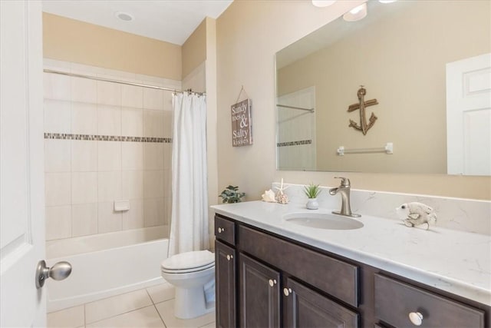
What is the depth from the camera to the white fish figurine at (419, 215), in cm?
96.4
